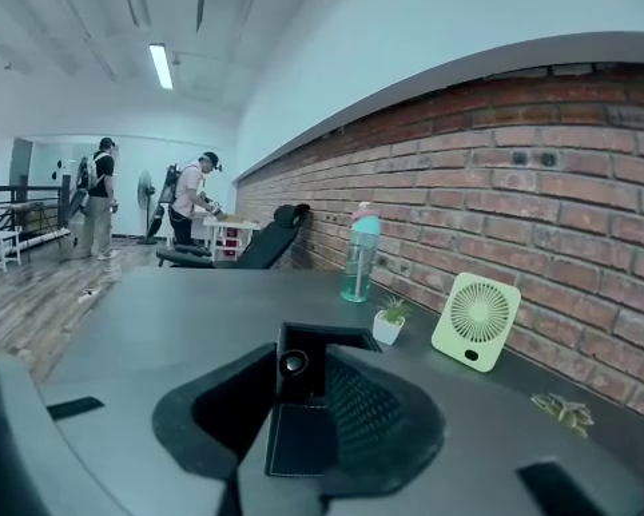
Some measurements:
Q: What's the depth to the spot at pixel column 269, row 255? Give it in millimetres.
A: around 1055 millimetres
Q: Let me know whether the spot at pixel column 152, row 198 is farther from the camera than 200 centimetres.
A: yes
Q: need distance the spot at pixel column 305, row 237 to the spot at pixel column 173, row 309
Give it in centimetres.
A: around 100.3 centimetres
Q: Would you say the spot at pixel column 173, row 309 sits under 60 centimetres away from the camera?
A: yes
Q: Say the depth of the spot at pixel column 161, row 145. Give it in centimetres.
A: around 310.6 centimetres
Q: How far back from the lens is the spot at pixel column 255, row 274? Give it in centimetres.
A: around 65.1 centimetres
